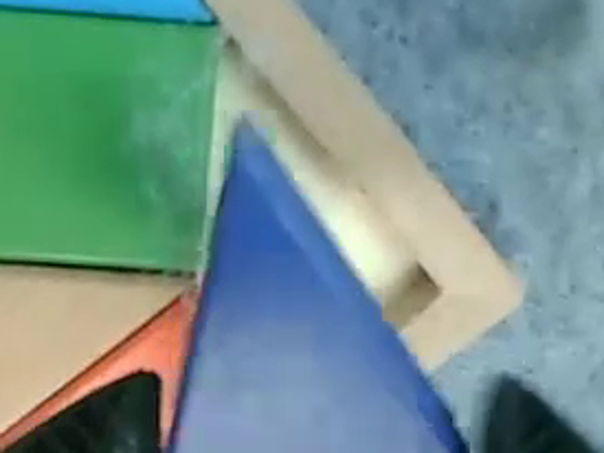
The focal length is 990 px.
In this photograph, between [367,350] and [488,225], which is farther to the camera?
[488,225]

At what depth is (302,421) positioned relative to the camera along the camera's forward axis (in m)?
0.11

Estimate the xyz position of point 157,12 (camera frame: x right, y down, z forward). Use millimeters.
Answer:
(-19, -29, 131)

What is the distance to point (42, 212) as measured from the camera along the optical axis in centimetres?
13.7

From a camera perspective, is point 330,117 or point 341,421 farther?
point 330,117

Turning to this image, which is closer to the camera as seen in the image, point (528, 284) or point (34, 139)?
point (34, 139)

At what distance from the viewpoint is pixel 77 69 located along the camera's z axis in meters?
0.13

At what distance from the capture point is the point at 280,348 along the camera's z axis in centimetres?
10.6

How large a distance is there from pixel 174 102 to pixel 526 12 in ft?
0.18

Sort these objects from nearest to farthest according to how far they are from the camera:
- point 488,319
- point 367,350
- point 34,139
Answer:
1. point 367,350
2. point 34,139
3. point 488,319

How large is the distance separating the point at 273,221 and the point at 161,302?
49 millimetres

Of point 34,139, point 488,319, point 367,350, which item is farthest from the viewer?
point 488,319

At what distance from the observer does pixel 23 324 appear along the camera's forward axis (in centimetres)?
14.2

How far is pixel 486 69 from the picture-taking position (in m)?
0.15

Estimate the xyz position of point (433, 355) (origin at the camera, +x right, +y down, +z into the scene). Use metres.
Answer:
(0.020, 0.020, 0.155)

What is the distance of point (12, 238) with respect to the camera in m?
0.14

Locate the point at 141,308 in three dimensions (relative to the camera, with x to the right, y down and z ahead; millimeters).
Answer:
(-23, 12, 144)

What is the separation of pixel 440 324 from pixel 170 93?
2.15 inches

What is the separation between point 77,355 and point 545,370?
0.08 metres

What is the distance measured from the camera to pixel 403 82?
149 millimetres

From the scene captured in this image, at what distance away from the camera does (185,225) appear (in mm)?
141

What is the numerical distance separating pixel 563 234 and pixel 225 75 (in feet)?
0.20
